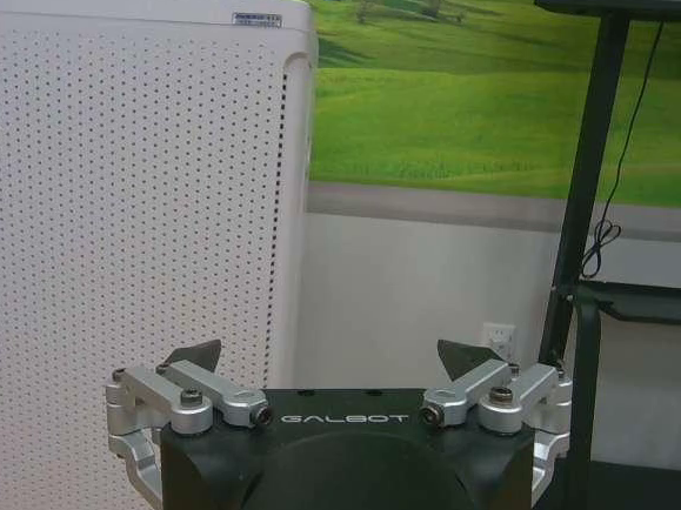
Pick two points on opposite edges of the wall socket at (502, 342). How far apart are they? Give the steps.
True span: about 8.5 cm
Endpoints: (481, 342), (514, 342)
Apparent span = 514 - 481 = 33 px
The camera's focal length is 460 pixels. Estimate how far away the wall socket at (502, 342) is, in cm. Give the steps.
Depth = focal length * true span / apparent span = 460 * 8.5 / 33 = 118.5 cm
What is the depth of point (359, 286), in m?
1.261
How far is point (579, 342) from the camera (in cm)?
96.3
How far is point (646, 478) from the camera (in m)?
1.194
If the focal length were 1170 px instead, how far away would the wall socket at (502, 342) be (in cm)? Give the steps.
Depth = focal length * true span / apparent span = 1170 * 8.5 / 33 = 301.4 cm
